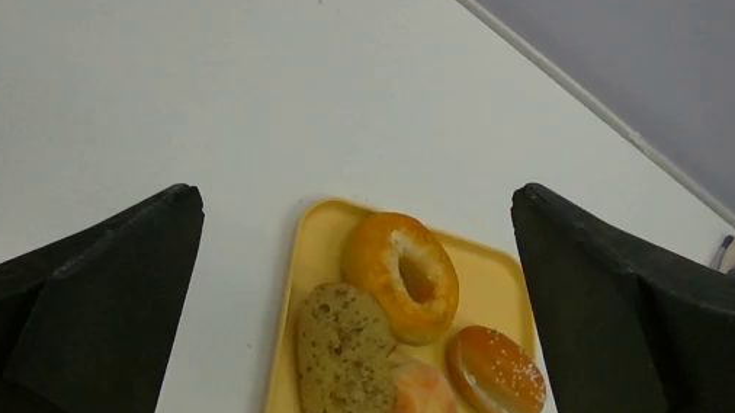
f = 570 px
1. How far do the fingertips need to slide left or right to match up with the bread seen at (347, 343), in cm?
1.4cm to the left
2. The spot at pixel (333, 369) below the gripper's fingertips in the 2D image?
Yes
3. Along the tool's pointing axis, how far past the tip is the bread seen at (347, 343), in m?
About 0.041m
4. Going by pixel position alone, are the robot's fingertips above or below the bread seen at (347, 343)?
Above
